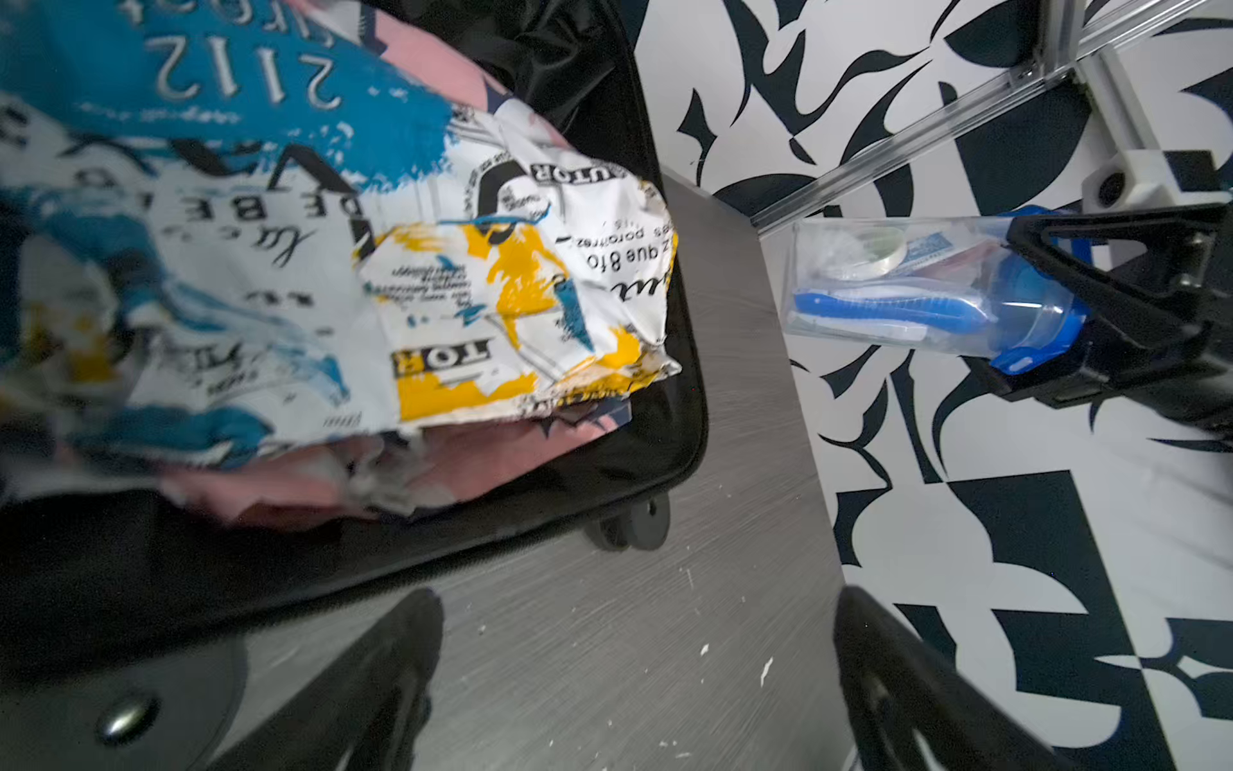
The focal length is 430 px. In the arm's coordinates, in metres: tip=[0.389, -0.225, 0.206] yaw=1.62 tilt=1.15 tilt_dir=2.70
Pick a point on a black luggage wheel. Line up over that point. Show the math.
Black luggage wheel: at (636, 528)
Going straight down, the gripper lands at: (342, 616)
Error right in the picture ≈ 0.160 m
Error up in the picture ≈ 0.049 m
Picture right, in the arm's axes = (cos(yaw), sin(yaw)) = (cos(1.62), sin(1.62)) = (-0.049, 0.999)
Picture up, in the arm's axes = (-sin(yaw), cos(yaw)) = (-0.999, -0.049)
Move = error right × picture right + error up × picture up = 0.160 × (-0.049, 0.999) + 0.049 × (-0.999, -0.049) = (-0.057, 0.157) m
Goal = tip + move = (0.389, -0.225) + (-0.057, 0.157) = (0.332, -0.068) m
Distance to move = √((-0.057)² + 0.157²) = 0.167 m
Lined up already (within 0.02 m)? 0.167 ≥ 0.02, so no
